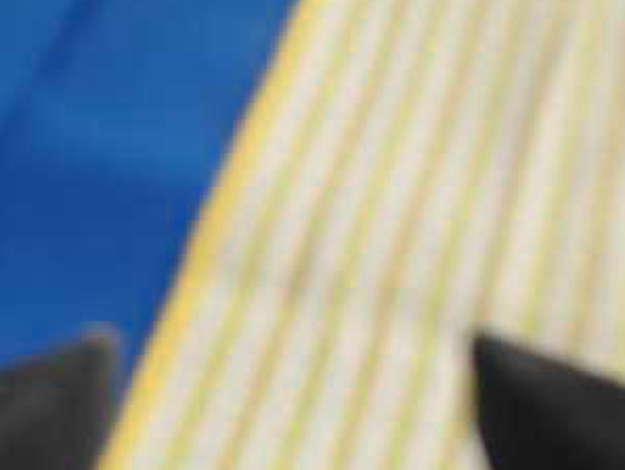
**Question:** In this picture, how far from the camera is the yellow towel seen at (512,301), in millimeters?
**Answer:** 373

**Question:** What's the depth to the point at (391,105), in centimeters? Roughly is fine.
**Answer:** 42

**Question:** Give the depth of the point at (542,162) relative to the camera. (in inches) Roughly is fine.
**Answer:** 16

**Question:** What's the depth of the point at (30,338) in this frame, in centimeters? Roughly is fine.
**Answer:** 35

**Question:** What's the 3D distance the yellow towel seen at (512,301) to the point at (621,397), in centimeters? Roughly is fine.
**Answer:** 24

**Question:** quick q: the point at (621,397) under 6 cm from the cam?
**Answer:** no

